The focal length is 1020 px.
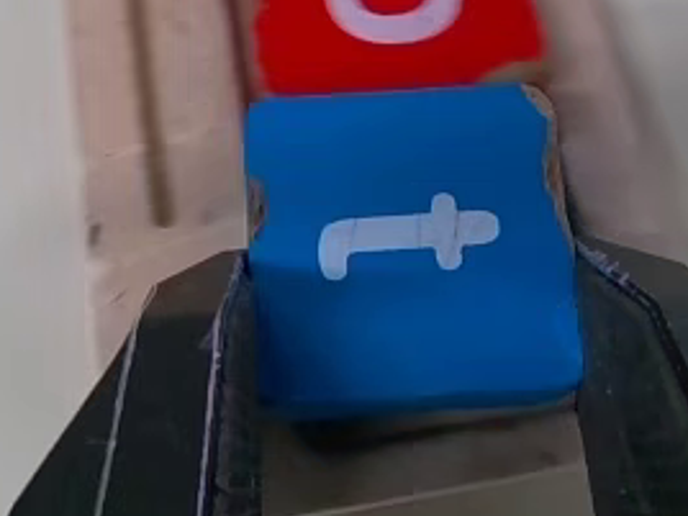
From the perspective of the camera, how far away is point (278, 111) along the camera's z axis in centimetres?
10.0

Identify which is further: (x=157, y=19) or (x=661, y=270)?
(x=157, y=19)

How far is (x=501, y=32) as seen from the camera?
0.359 feet

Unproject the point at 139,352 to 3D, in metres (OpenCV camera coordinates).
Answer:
(-0.015, 0.007, 0.076)

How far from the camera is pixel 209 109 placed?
0.376 feet

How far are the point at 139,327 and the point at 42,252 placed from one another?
0.118ft

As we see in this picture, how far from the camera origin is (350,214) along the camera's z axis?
3.80 inches

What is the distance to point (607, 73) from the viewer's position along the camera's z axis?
0.12 metres

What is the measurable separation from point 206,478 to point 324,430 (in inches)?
1.49

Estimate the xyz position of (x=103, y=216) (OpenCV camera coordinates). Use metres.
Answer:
(-0.027, -0.005, 0.112)

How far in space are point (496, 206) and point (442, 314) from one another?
1.2 centimetres

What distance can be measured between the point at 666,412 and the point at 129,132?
6.9 centimetres

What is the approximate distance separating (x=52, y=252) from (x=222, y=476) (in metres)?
0.05

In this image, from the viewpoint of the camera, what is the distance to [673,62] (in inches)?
4.69

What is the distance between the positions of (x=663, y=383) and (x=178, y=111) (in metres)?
0.07

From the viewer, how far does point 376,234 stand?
0.314 ft

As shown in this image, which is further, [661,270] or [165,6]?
[165,6]

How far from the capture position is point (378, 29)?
0.11m

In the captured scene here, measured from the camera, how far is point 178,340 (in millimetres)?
78

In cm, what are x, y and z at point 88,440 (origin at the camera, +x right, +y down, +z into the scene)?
(-1.7, 1.2, 6.8)
